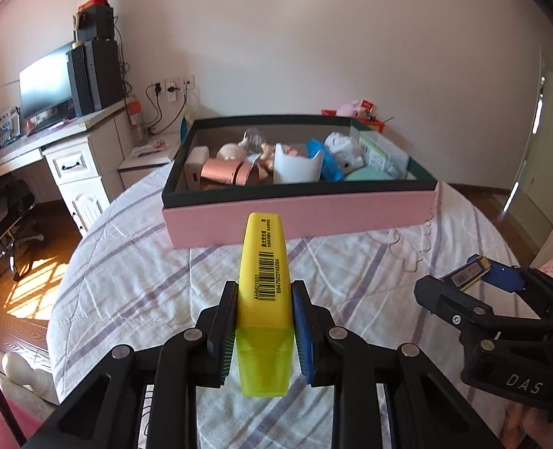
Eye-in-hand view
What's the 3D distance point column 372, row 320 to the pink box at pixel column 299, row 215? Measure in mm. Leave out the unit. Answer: 108
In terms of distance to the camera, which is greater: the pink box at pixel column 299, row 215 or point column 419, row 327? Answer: pink box at pixel column 299, row 215
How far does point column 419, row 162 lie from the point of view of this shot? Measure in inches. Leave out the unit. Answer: 64.5
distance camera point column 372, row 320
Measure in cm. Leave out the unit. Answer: 16.2
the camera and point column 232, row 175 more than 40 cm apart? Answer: No.
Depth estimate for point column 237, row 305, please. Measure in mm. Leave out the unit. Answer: 101
